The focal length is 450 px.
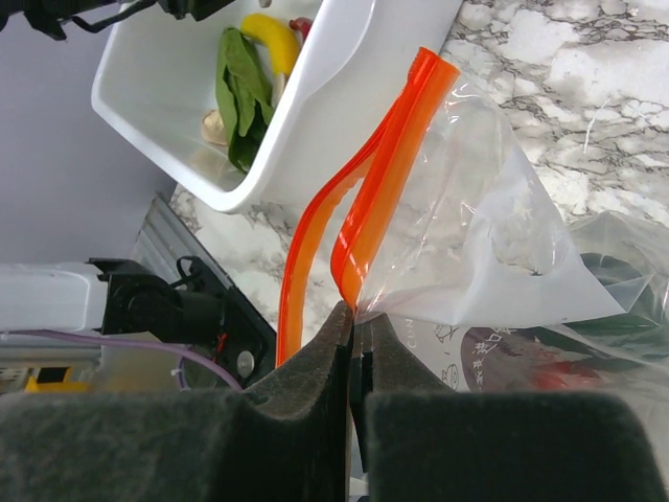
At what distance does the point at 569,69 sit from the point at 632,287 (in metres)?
0.171

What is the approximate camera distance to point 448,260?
0.128m

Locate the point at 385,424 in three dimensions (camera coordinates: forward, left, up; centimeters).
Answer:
(3.3, -0.4, -1.3)

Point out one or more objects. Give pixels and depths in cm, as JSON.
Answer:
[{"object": "orange-red zipper", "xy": [384, 177], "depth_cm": 12.1}, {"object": "bag", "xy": [499, 240], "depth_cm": 13.2}]

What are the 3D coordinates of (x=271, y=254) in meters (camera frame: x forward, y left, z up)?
(0.530, 0.071, -0.004)

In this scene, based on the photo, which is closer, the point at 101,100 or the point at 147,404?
the point at 147,404

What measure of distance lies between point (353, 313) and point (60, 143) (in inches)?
26.43

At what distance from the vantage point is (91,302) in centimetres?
44.6

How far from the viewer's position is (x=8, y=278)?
41.1cm

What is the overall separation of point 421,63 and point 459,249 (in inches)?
2.13

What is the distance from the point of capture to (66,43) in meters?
0.606

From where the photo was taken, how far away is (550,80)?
330 millimetres

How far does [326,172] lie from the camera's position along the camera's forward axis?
37.0 cm

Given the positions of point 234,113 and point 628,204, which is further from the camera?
point 234,113

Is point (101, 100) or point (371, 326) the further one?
point (101, 100)

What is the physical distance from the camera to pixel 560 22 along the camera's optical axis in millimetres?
332

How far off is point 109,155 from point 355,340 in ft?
2.292

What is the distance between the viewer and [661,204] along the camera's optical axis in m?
0.264
